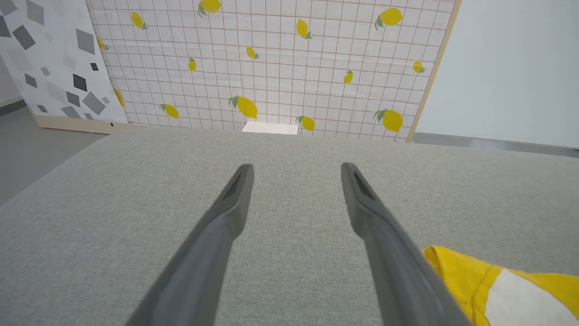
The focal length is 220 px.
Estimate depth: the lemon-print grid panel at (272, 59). 79.6 cm
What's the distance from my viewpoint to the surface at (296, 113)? 90.2 cm
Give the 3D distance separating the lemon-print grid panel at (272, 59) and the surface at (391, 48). 41.2 cm
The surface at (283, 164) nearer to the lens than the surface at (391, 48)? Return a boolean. true
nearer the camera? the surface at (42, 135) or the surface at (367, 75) the surface at (367, 75)
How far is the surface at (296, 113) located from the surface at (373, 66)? 33.3 cm
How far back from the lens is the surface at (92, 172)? 29.8 cm
